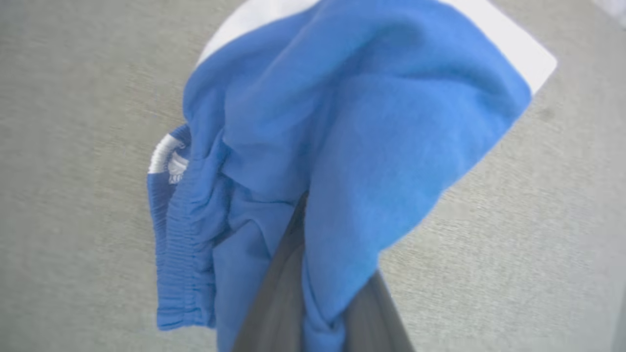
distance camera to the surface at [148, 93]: 14.9 cm
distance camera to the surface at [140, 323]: 14.5 cm
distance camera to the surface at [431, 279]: 16.7 cm
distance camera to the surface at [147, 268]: 14.5 cm
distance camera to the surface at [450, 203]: 17.2 cm
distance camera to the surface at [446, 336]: 16.7 cm
